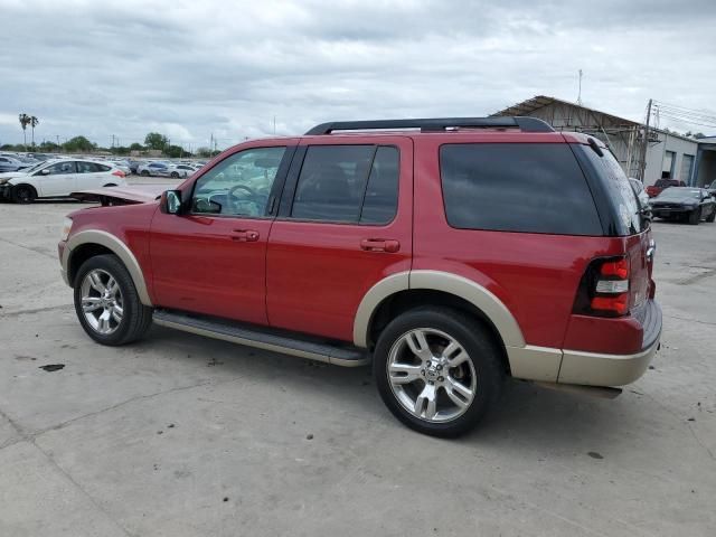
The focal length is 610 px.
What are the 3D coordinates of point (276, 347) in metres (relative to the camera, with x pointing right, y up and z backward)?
(-0.56, -0.54, -4.22)

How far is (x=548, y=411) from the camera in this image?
4.25m

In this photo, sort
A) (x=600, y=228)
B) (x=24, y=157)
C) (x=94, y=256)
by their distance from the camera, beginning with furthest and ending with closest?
1. (x=24, y=157)
2. (x=94, y=256)
3. (x=600, y=228)

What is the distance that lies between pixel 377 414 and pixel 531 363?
1.17 metres

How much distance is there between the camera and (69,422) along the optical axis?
379 cm

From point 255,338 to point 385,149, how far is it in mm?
1600

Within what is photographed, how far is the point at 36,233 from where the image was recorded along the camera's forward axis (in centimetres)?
1268

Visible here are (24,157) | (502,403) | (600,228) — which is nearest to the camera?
(600,228)

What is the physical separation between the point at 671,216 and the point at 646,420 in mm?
20949

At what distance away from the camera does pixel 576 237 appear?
3.26 meters

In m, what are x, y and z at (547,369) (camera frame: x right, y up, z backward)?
(1.05, -0.56, -3.39)

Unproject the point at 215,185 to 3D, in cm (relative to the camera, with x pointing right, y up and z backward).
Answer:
(-109, 64, -468)

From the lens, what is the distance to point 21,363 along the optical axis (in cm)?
482

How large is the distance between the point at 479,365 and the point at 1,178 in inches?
809

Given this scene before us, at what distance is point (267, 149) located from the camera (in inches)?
176

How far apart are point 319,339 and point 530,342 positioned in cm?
149

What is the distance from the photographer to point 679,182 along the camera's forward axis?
34281mm

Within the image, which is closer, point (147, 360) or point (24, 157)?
point (147, 360)

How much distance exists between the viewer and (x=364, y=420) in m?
3.99

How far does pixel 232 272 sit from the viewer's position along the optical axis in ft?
14.5

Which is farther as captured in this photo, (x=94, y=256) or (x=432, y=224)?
(x=94, y=256)

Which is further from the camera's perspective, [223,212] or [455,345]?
[223,212]

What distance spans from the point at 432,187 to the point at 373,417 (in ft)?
5.09
